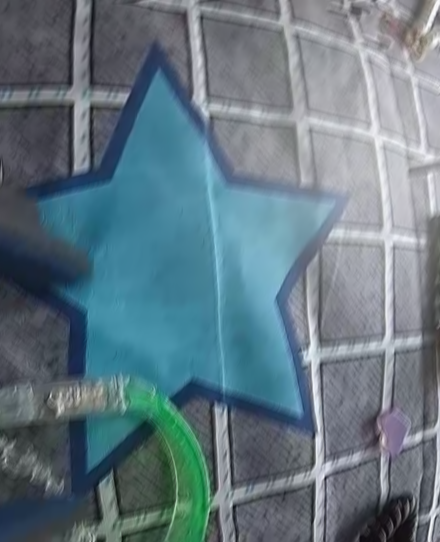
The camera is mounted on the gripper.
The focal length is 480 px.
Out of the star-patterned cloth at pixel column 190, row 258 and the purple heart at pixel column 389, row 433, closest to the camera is the star-patterned cloth.
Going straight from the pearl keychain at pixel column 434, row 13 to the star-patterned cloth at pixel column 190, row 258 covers 217 mm.
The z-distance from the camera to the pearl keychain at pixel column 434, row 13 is 229 mm.
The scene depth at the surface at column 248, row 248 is 155 mm.
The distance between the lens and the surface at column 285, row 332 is 159 mm.
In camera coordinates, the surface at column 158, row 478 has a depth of 132 mm.
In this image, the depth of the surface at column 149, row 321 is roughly 137 mm.
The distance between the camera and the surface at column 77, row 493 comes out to 120 mm.
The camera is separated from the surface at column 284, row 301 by 160 mm.
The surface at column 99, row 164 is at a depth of 134 mm.
